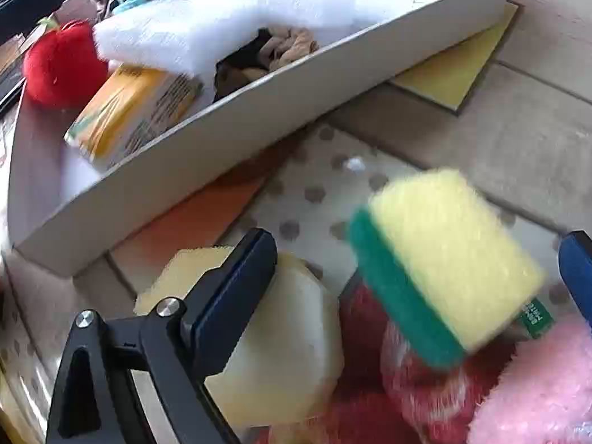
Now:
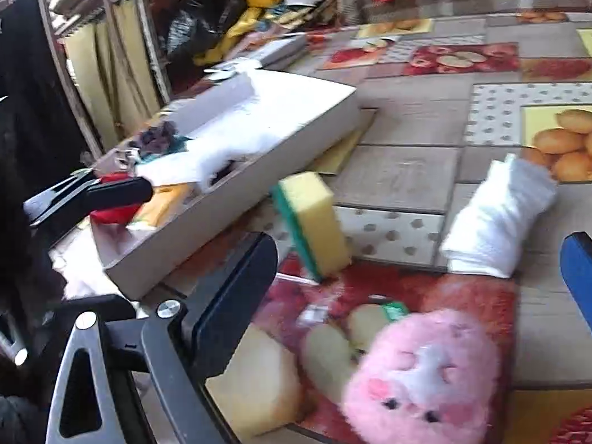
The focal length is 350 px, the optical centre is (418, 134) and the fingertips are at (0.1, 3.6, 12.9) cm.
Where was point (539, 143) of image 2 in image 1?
out of view
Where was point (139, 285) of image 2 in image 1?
[69, 259]
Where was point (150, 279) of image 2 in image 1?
[87, 250]
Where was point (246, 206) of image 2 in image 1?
[278, 134]
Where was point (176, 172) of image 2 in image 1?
[157, 41]
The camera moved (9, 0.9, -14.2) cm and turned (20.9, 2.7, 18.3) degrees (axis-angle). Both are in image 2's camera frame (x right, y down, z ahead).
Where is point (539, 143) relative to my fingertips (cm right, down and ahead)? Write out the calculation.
Same point in image 1: out of view, so can't triangulate
Depth ≈ 29.9 cm
Right of the camera ≈ 10.8 cm
Down from the camera ≈ 0.8 cm
Offset = (right, down, depth) - fingertips = (10.8, 0.8, 29.9) - (0.1, 3.6, 12.9) = (10.7, -2.8, 17.0) cm
Would closing now pinch that exact spot? no
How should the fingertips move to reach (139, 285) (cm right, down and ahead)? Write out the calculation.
Same point in image 1: (69, 259)
Lens distortion: too large to triangulate
Depth ≈ 18.8 cm
Right of the camera ≈ -21.8 cm
Down from the camera ≈ 11.8 cm
Offset = (right, down, depth) - fingertips = (-21.8, 11.8, 18.8) - (0.1, 3.6, 12.9) = (-21.9, 8.2, 5.9) cm
Would closing now pinch that exact spot? no
